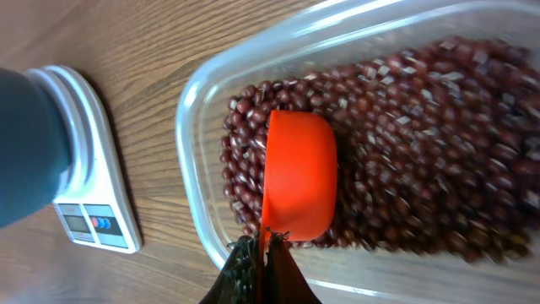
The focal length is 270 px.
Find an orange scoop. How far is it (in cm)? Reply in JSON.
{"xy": [300, 168], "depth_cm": 11.1}
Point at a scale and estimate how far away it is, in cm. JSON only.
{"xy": [93, 207], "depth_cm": 31.4}
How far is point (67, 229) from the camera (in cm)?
37.3
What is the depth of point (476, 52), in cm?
9.8
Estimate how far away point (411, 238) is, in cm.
12.0
